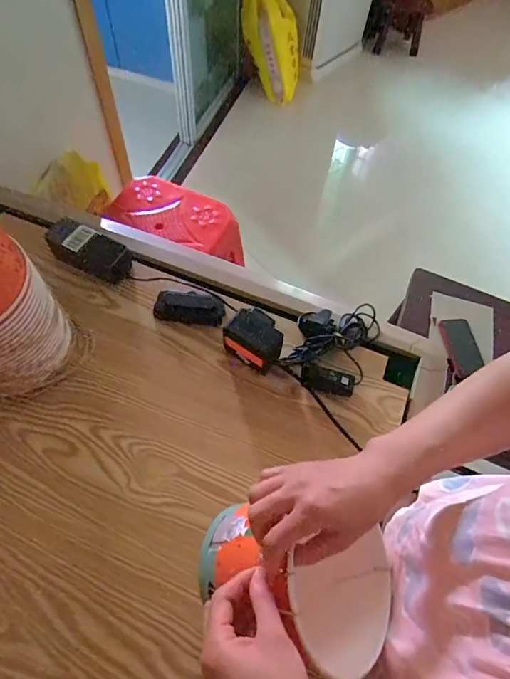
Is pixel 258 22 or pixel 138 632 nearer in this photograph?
pixel 138 632

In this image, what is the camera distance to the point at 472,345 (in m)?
1.06

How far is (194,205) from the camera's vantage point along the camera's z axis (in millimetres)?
1040

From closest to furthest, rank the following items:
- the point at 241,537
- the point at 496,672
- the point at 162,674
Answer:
the point at 496,672, the point at 241,537, the point at 162,674

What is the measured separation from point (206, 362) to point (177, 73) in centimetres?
188.2

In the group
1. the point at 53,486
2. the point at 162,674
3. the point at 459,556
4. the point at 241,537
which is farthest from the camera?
the point at 53,486

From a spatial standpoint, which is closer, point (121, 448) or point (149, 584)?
point (149, 584)

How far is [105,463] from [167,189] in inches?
28.90

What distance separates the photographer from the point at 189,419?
61.3 centimetres

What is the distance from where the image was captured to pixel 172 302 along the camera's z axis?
0.69m

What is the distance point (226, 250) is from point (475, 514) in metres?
0.88

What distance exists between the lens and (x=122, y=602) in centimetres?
49.8

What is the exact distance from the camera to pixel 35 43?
1.17m

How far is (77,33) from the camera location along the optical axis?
1125 mm

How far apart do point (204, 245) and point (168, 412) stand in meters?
0.56

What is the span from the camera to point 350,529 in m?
0.34

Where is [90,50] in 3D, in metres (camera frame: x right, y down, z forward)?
(-0.446, -0.782, 1.171)

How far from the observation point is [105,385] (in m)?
0.63

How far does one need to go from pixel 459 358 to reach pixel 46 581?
937 mm

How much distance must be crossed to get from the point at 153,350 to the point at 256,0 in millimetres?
2265

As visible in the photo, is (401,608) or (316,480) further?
(401,608)

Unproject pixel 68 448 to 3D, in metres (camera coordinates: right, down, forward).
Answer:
(-0.252, 0.147, 0.583)

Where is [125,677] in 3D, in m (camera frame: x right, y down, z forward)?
(-0.139, 0.362, 0.464)
